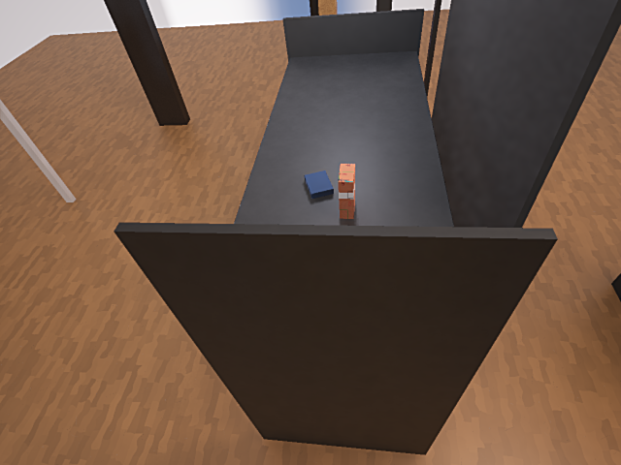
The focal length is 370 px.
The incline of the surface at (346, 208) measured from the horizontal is 90°.
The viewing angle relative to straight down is 43°.
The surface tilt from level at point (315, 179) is 0°.
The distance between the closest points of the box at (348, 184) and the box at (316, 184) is 0.039 m.
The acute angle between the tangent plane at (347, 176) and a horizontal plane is 1°.
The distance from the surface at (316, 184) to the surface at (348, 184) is 0.198 m.
